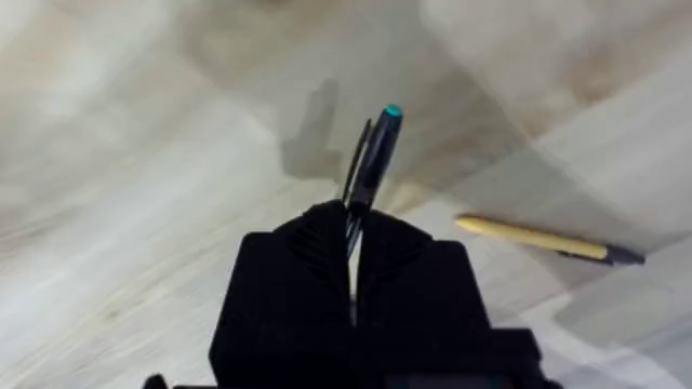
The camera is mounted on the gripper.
### How far is the point at (283, 75) from me, looking through this camera?
Maybe 9.0in.

### What is the Euclidean distance between the point at (283, 75) and the point at (675, 311)?
~14.7in

### Farther one, the point at (211, 279) or the point at (195, 169)?
The point at (211, 279) is further away.

### Tell me the distance between the camera and the point at (34, 102).
Estimated at 9.2in.

### What is the true 3D distance from the point at (575, 69) to the point at (34, 102)?
About 12.5in, straight-line.

### Can you tell me which is farther away, the point at (675, 311) or the point at (575, 69)?
The point at (675, 311) is further away.

### What's the distance from my viewpoint to the point at (201, 119)?
That's 9.5in.

